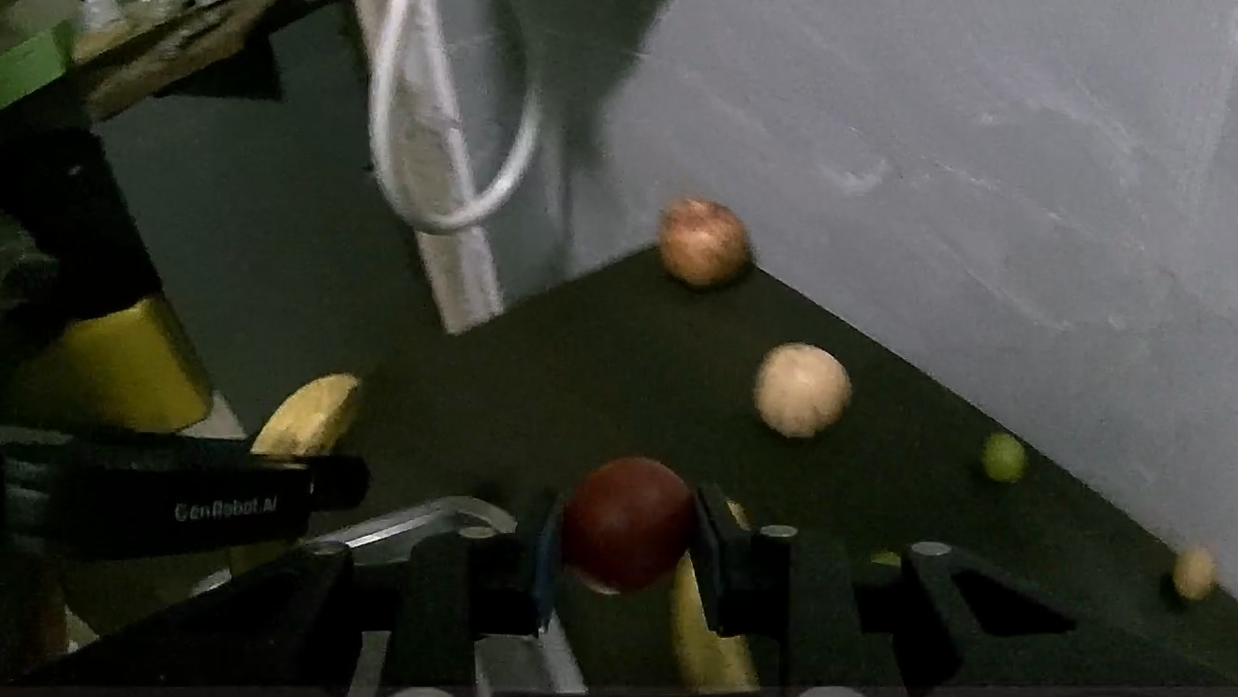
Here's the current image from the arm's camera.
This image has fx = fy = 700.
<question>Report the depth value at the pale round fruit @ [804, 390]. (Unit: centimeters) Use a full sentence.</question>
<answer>From the viewpoint of this photo, the pale round fruit @ [804, 390] is 36.8 centimetres away.</answer>
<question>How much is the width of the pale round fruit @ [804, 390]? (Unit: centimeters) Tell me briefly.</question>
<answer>Measured across, the pale round fruit @ [804, 390] comes to 5.2 centimetres.</answer>
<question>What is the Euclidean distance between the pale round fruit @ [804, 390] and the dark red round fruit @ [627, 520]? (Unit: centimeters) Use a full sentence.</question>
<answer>The straight-line distance between the pale round fruit @ [804, 390] and the dark red round fruit @ [627, 520] is 25.5 centimetres.</answer>
